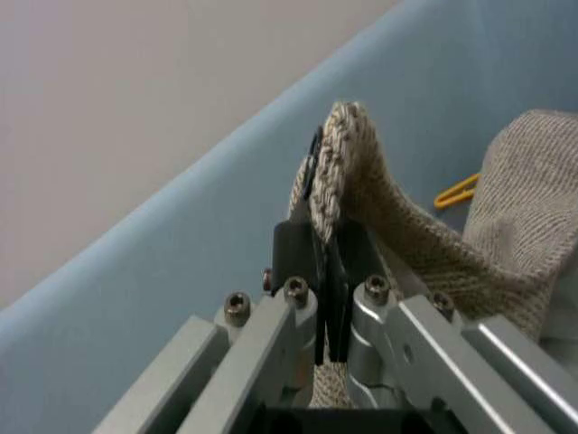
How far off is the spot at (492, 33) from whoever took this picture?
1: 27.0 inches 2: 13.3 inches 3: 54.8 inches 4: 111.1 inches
1: 27.0 inches
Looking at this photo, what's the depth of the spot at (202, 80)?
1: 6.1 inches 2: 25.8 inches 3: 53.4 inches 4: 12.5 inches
2: 25.8 inches
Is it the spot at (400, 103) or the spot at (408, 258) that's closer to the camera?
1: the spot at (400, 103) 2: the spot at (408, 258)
2: the spot at (408, 258)
